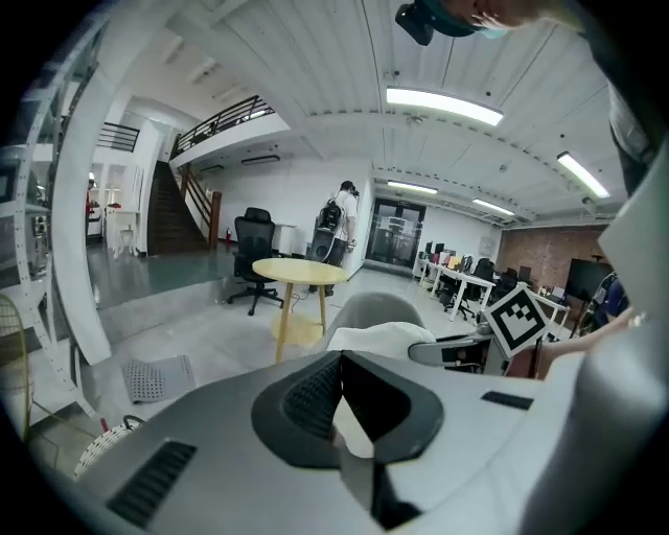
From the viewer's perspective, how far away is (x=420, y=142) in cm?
207.4

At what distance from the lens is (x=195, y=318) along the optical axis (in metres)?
1.224

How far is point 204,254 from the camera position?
8.045ft

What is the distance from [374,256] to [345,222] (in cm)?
334.8

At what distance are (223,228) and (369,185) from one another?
14.933ft

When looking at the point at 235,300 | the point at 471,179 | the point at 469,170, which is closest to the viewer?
the point at 235,300

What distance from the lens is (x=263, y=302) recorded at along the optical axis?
6.108ft

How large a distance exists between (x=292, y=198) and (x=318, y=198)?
2.265ft

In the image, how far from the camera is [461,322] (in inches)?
84.52

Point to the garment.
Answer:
(382,336)

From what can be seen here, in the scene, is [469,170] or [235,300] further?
[469,170]

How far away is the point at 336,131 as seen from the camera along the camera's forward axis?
228.2cm

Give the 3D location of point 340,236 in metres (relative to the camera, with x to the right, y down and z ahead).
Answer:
(0.040, -0.464, 2.144)

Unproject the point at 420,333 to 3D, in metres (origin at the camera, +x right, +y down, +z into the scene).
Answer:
(0.138, 0.106, 0.234)

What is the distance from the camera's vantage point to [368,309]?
1.709 feet

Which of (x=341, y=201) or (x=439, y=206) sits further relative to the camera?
(x=439, y=206)

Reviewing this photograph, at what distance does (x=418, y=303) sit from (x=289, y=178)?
4.072m

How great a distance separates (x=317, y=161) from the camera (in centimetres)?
325.3
